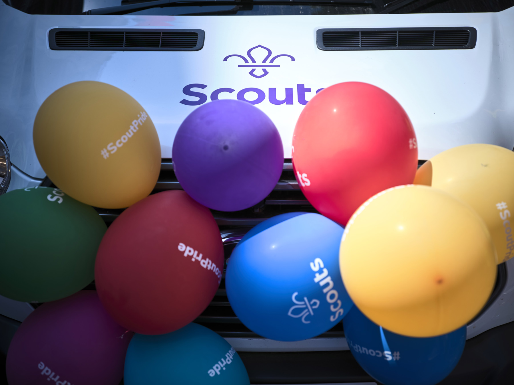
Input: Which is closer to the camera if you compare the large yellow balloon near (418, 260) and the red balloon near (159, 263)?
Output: The large yellow balloon is in front.
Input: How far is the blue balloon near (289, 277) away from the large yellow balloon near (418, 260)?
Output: 9 inches
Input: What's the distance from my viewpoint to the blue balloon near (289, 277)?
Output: Its depth is about 34 inches.
